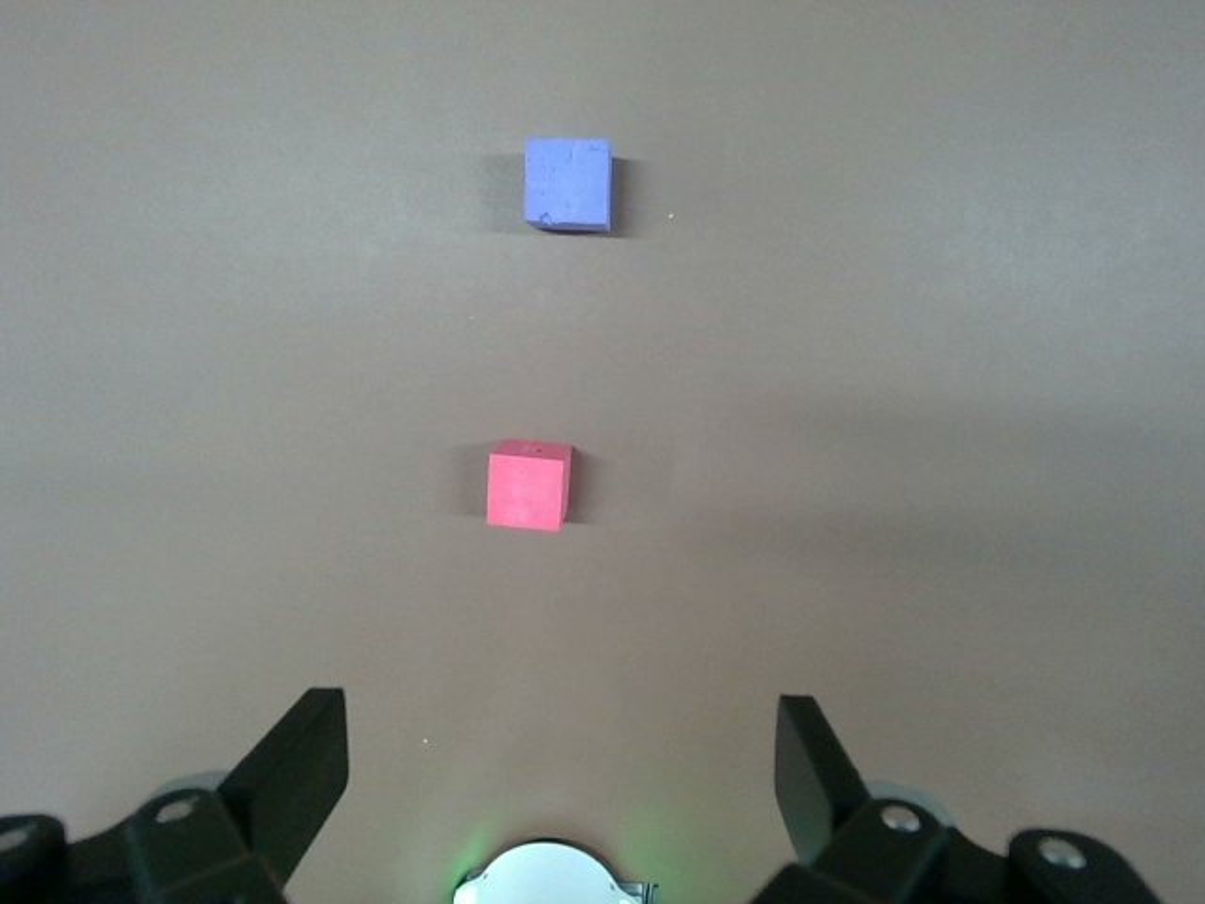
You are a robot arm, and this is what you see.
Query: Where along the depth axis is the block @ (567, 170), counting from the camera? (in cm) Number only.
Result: 52.7
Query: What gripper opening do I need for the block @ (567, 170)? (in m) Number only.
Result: 0.062
